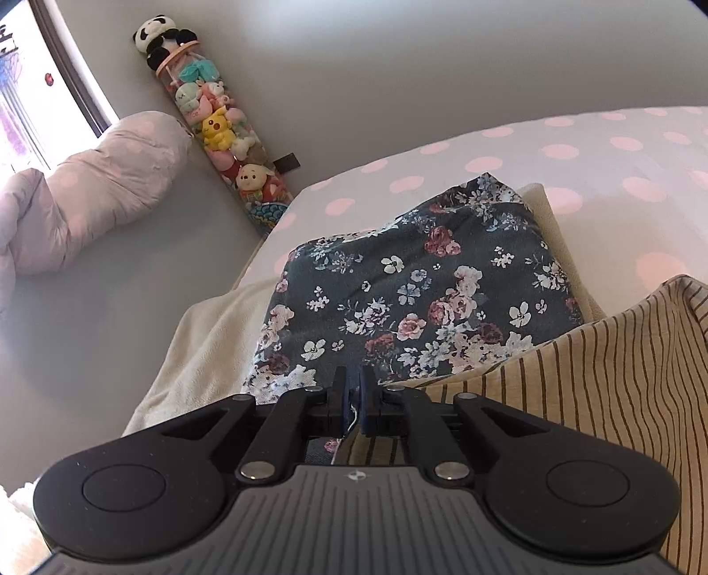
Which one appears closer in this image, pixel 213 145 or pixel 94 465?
pixel 94 465

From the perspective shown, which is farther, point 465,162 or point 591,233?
point 465,162

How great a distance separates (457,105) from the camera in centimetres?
110.0

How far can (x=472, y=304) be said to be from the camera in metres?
0.210

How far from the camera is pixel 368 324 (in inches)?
8.80

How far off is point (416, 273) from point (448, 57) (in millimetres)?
1193

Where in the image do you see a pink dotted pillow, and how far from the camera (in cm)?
(88, 189), 73.9 cm

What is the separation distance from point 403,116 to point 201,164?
0.895 meters

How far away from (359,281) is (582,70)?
4.427 feet

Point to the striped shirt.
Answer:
(611, 376)

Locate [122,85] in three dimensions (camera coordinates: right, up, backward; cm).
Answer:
(-99.2, 90.7, -90.9)

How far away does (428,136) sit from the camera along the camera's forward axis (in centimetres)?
122.6

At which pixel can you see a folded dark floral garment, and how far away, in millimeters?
(420, 292), 228 millimeters

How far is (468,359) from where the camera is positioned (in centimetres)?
18.7

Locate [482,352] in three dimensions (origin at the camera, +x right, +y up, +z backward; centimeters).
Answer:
(7.5, -3.2, -18.8)

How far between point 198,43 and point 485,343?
1.576 metres

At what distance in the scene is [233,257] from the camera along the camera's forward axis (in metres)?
1.438

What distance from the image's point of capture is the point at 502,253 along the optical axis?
0.735 ft

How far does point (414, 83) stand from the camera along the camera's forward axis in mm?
1080

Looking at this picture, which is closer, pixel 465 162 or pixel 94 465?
pixel 94 465
